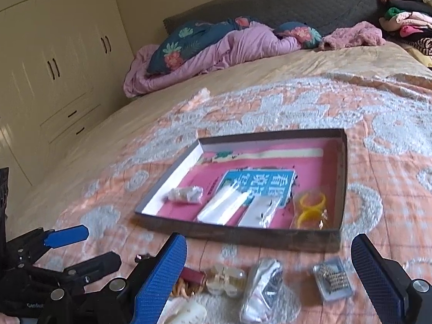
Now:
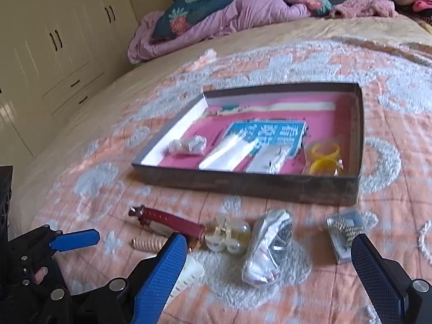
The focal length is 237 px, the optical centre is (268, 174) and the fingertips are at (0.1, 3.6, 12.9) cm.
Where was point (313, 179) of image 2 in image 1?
[300, 232]
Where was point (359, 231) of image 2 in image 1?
[341, 276]
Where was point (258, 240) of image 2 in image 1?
[253, 286]
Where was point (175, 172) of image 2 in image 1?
[175, 222]
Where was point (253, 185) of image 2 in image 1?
[247, 236]
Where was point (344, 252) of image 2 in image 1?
[328, 295]
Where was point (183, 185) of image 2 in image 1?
[183, 233]
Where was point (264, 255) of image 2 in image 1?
[258, 299]
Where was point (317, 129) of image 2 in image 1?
[305, 177]
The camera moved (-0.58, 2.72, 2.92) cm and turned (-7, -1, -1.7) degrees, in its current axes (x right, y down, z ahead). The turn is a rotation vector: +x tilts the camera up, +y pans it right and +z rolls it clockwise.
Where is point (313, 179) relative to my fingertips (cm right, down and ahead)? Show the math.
Same point in image 1: (300, 232)
Lens distortion: too large to triangulate
Depth ≈ 21.4 cm
Right of the camera = (x - centre x) * depth / focal length = (313 - 268) * 21.4 / 237 = 4.1 cm
Down from the camera = (y - centre y) * depth / focal length = (179 - 174) * 21.4 / 237 = 0.5 cm
From the fingertips = (right, down, depth) - fingertips = (4.1, 0.5, 21.4) - (0.1, 3.6, 12.9) = (4.0, -3.1, 8.5) cm
Would the fingertips close on that exact spot? no
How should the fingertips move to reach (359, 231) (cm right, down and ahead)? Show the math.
Same point in image 1: (341, 276)
Lens distortion: noticeable, but triangulation still works here
Corrected for the turn = (341, 276) rotated by (7, 1, 1.7) degrees = (340, 246)
Shift in x = 340 - 359 = -19 px
Pixels from centre = 340 - 268 = 72 px
Depth = (focal length * move right - pixels from centre * move ahead) / shift = (237 * (-0.58) - 72 * 2.92) / (-19) = (-137.46 - 210.24) / (-19) = -347.7 / (-19) = 18.3 cm
Right of the camera ≈ 7.6 cm
Down from the camera ≈ 4.7 cm
From the fingertips = (right, down, depth) - fingertips = (7.6, 4.7, 18.3) - (0.1, 3.6, 12.9) = (7.5, 1.1, 5.4) cm
Would the fingertips close on that exact spot? no
